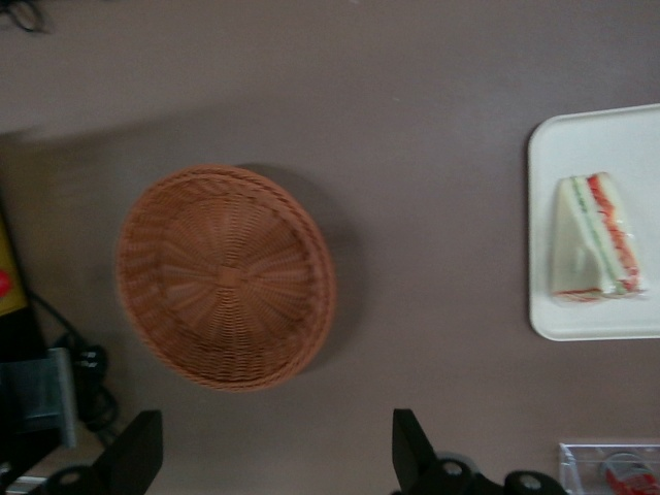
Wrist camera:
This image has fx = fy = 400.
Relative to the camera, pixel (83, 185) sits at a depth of 566 mm.
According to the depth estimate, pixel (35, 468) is 694 mm from the camera.
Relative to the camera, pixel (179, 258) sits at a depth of 546 mm.
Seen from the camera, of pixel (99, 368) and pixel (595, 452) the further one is pixel (99, 368).
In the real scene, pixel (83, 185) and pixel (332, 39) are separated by 400 mm, point to point.
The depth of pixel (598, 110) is 437 mm.
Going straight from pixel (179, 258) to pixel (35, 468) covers 502 mm.
